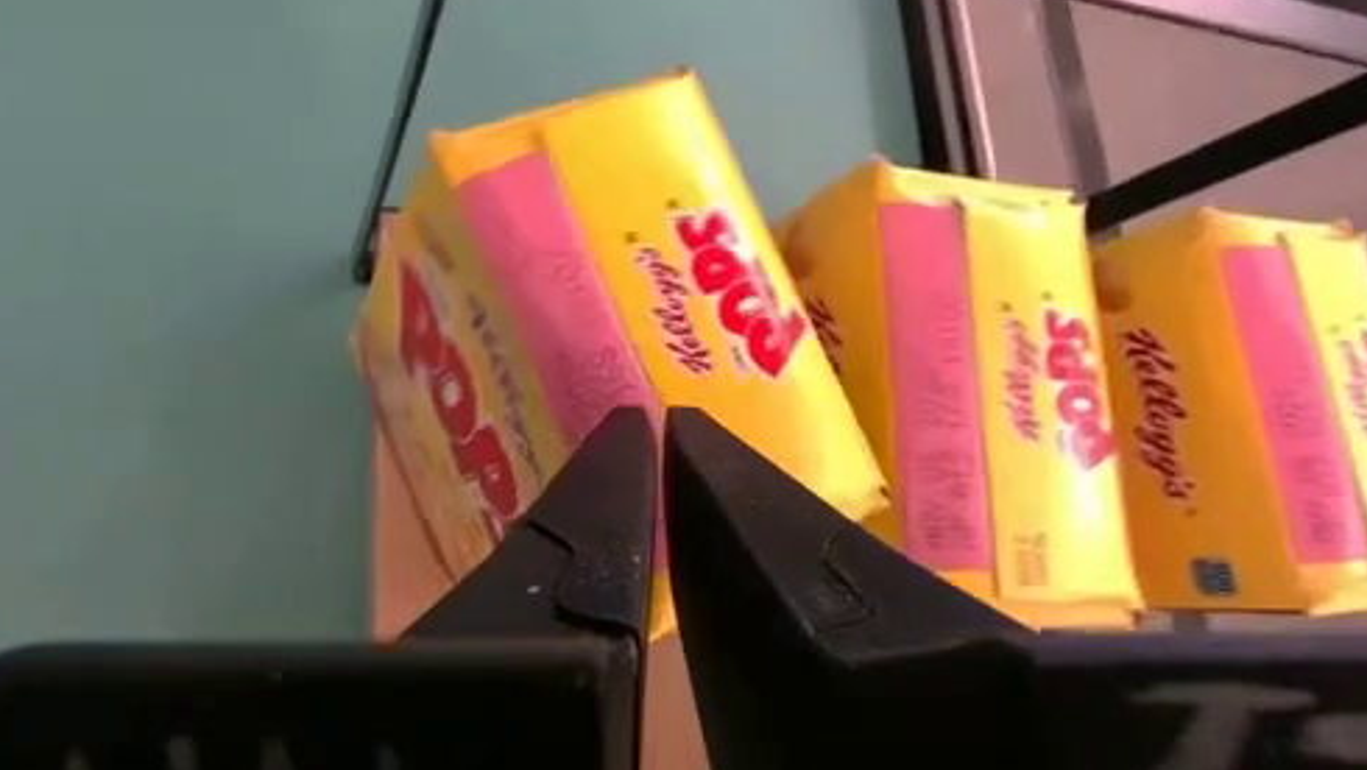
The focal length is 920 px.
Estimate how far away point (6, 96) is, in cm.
25.9
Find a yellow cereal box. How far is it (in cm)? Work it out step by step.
Position in the image: (1284, 500)
Edge pixels: (1251, 220), (1304, 609)
Size in pixels = sqrt((1304 - 1251)^2 + (609 - 220)^2) = 393 px
True size ≈ 6.7 cm
Depth = focal length * true size / size in pixels = 920 * 6.7 / 393 = 15.7 cm
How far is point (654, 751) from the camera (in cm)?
22.5
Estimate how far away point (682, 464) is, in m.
0.090
